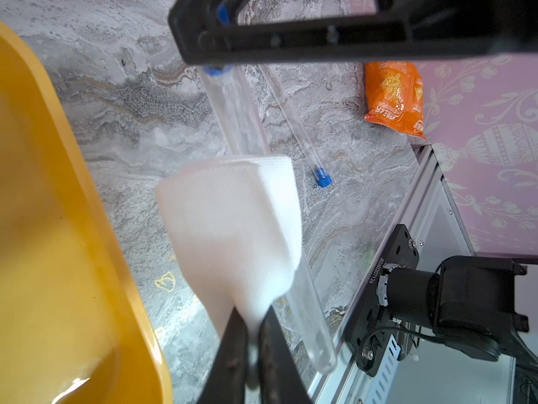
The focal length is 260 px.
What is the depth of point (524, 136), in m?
0.435
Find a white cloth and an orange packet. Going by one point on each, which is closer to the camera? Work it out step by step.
White cloth: at (219, 251), depth ≈ 8.8 cm
Orange packet: at (393, 80), depth ≈ 37.7 cm
Depths: 8.8 < 37.7
Closer to the camera: white cloth
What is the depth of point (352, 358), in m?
0.315
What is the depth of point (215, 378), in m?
0.063
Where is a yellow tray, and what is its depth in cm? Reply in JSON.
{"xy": [19, 321], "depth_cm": 15.2}
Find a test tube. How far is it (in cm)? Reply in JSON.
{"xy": [324, 180], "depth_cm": 31.2}
